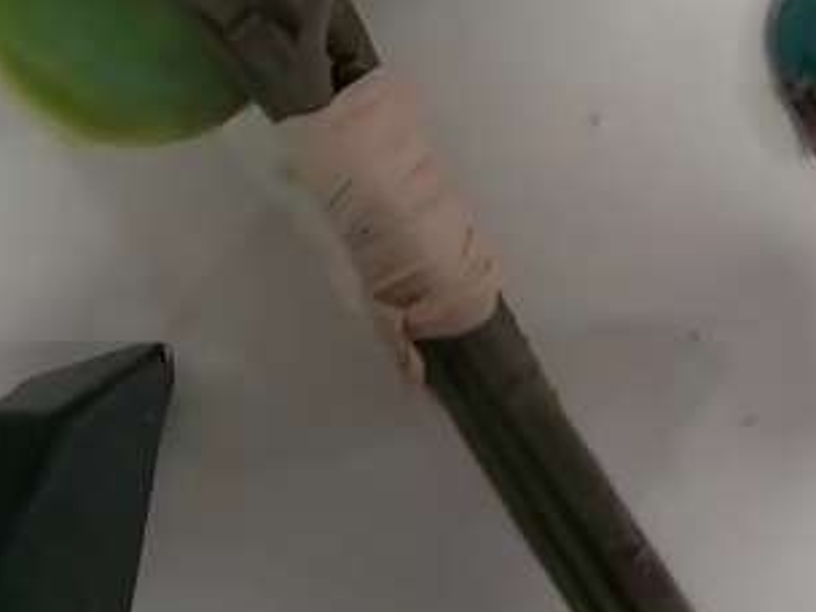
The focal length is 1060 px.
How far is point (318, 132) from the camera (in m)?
0.10
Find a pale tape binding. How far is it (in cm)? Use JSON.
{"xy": [393, 221], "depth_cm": 10.1}
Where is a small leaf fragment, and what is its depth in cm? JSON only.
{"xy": [811, 100], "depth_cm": 13.0}
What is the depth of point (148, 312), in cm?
11.7
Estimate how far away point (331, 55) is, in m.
0.10
